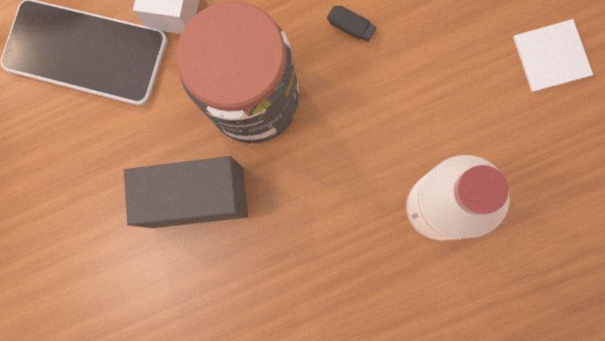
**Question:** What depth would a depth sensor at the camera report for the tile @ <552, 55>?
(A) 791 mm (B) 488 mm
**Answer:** (B) 488 mm

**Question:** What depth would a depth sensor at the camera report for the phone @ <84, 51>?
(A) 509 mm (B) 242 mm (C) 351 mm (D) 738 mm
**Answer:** (A) 509 mm

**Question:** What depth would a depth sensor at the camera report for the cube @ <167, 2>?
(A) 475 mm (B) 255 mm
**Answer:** (A) 475 mm

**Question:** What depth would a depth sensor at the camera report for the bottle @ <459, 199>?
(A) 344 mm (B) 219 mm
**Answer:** (A) 344 mm

